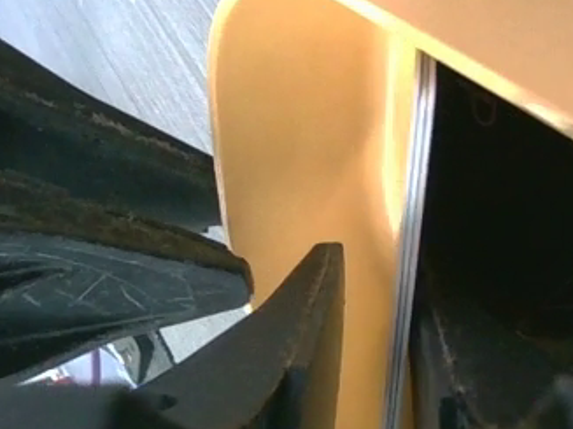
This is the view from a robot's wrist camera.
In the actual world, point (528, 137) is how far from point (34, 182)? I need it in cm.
8.2 cm.
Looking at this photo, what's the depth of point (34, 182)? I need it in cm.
13.0 cm.
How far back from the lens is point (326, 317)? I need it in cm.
10.6 cm.
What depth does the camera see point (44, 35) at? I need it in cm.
42.9 cm.
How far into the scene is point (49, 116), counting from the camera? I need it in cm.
14.3 cm.
